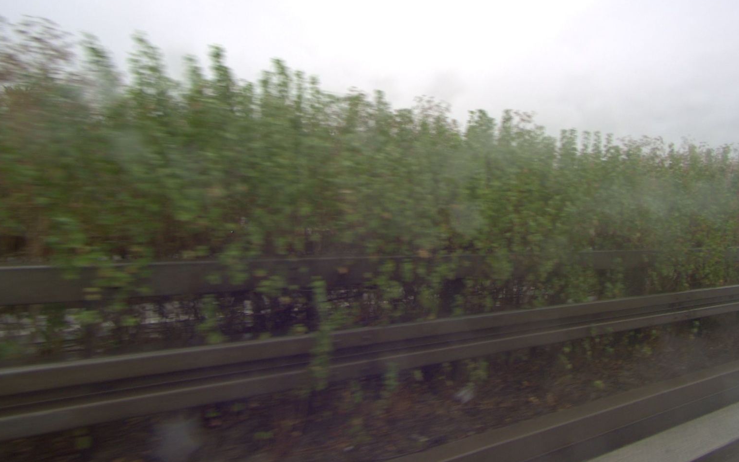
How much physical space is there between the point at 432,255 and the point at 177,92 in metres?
1.77

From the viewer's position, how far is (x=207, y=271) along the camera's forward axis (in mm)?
2535

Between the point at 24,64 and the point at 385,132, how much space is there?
2.24 meters

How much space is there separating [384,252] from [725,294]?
5122 millimetres

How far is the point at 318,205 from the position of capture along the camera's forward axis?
2822 millimetres

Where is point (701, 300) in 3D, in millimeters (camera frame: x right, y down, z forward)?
(3671, 739, 5393)

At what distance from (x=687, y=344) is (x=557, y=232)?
108 inches

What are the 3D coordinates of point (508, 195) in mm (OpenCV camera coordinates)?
(1066, -261, 3687)

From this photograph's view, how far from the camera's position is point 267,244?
283cm

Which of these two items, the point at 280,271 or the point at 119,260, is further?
the point at 280,271

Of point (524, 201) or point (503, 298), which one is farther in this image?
point (503, 298)

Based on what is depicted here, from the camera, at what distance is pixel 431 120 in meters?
3.29

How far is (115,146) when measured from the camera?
2476 mm

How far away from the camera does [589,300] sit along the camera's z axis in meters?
4.40

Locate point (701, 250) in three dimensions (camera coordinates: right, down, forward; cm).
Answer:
(344, 19, 504)

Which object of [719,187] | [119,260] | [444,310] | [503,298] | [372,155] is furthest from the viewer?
[719,187]

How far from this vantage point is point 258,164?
2.42 metres

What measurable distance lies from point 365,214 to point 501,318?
56.0 inches

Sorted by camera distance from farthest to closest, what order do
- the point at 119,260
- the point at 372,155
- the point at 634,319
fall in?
the point at 634,319
the point at 372,155
the point at 119,260

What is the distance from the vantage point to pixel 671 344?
521cm

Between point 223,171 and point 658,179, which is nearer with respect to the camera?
point 223,171

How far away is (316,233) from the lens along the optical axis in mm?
3038

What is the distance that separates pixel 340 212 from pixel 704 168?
16.7ft
